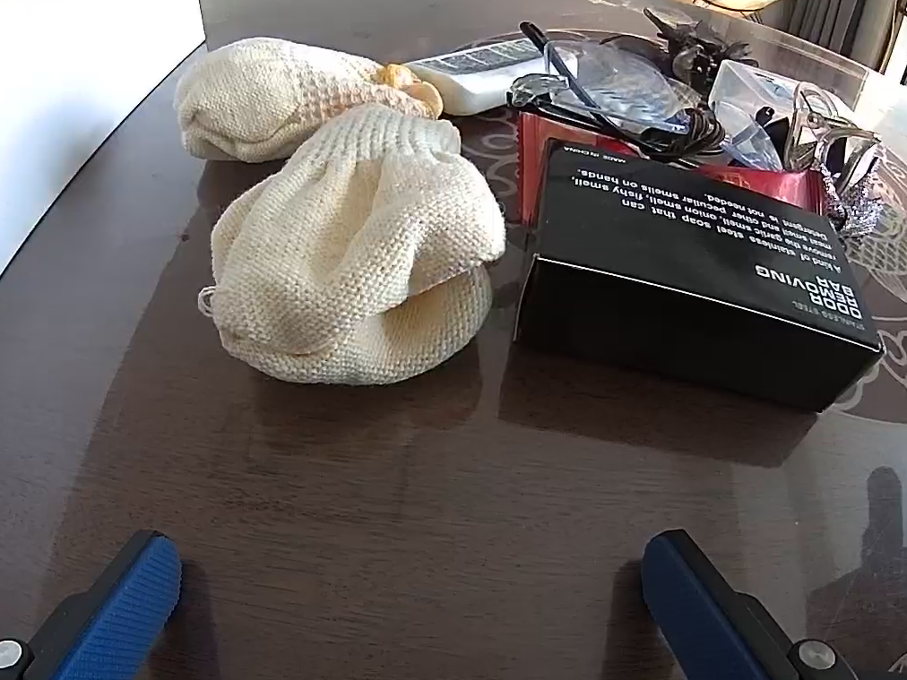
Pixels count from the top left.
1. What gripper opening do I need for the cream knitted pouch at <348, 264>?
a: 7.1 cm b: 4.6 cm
a
